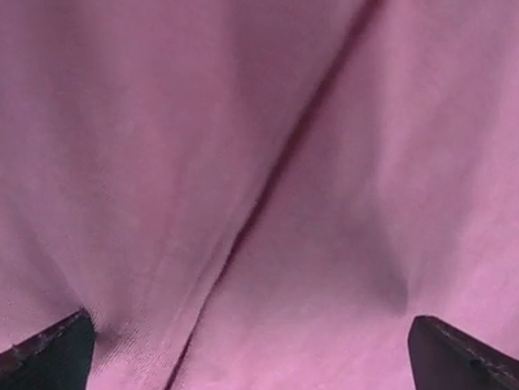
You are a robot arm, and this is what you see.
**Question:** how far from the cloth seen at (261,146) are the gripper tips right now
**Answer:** 5 centimetres.

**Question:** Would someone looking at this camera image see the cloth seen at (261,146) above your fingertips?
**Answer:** Yes.

